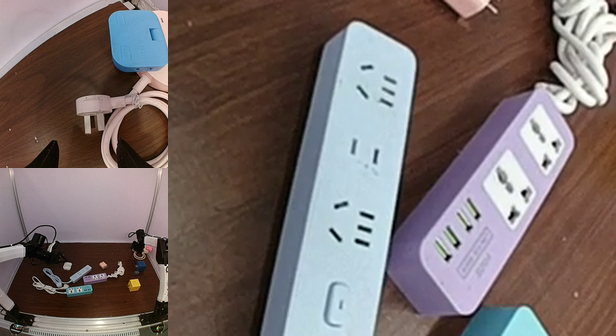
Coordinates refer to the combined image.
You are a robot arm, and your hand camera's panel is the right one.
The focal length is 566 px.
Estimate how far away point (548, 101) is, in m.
0.349
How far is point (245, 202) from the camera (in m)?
0.251
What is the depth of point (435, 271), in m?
0.266
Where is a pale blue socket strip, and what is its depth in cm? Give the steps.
Position in the image: (336, 232)
Edges: (289, 198), (391, 218)
Apparent span = √((391 - 289)² + (218 - 198)²) = 104 px
Physical span ≈ 4.7 cm
Depth = focal length · physical span / apparent span = 566 · 4.7 / 104 = 25.6 cm
